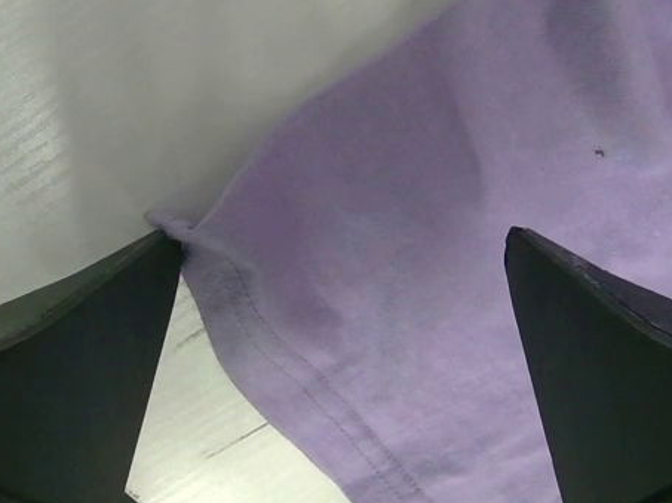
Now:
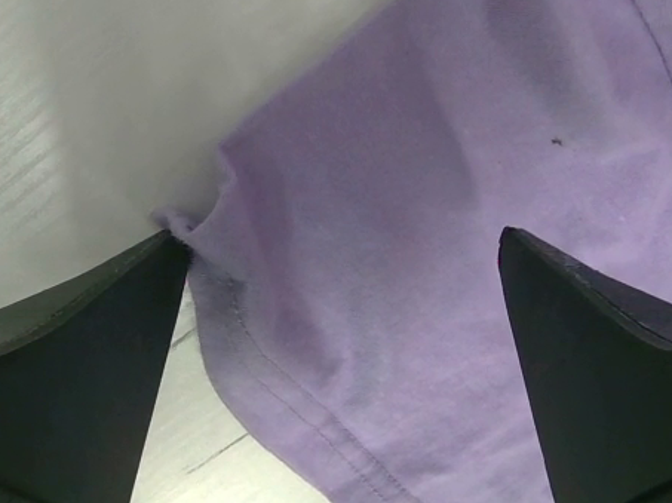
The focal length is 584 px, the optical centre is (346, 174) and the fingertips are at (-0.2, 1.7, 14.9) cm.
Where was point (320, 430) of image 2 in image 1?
[340, 425]
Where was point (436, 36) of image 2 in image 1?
[494, 39]
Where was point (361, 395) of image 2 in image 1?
[383, 391]
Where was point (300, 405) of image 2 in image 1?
[314, 388]
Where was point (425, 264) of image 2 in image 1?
[460, 264]
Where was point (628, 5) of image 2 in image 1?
out of view
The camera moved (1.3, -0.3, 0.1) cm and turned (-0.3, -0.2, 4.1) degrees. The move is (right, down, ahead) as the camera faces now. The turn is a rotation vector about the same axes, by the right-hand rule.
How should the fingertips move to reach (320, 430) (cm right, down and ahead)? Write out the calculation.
Same point in image 1: (340, 425)
Lens distortion: small
Corrected for the turn = (340, 425) rotated by (0.3, 0.2, -4.1) degrees = (360, 421)
Shift in x = 360 - 320 = 40 px
Pixels from centre = 360 - 346 = 14 px
Depth = (focal length · move right - pixels from centre · move ahead) / shift = (584 · 1.3 - 14 · 0.1) / 40 = (759.2 - 1.4) / 40 = 757.8 / 40 = 18.9 cm
Right of the camera = (x - centre x) · depth / focal length = (320 - 346) · 18.9 / 584 = -0.8 cm
Down from the camera = (y - centre y) · depth / focal length = (430 - 174) · 18.9 / 584 = 8.3 cm
Offset = (right, down, depth) - fingertips = (-0.8, 8.3, 18.9) - (-0.2, 1.7, 14.9) = (-0.6, 6.6, 4.0) cm
Would closing now pinch that exact spot? no
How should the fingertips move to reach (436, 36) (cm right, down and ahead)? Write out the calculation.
Same point in image 1: (494, 39)
Lens distortion: small
Corrected for the turn = (494, 39) rotated by (0.3, 0.2, -4.1) degrees = (486, 25)
Shift in x = 486 - 436 = 50 px
Pixels from centre = 486 - 346 = 140 px
Depth = (focal length · move right - pixels from centre · move ahead) / shift = (584 · 1.3 - 140 · 0.1) / 50 = (759.2 - 14) / 50 = 745.2 / 50 = 14.9 cm
Right of the camera = (x - centre x) · depth / focal length = (436 - 346) · 14.9 / 584 = 2.3 cm
Down from the camera = (y - centre y) · depth / focal length = (36 - 174) · 14.9 / 584 = -3.5 cm
Offset = (right, down, depth) - fingertips = (2.3, -3.5, 14.9) - (-0.2, 1.7, 14.9) = (2.5, -5.2, 0.0) cm
Would closing now pinch that exact spot? no
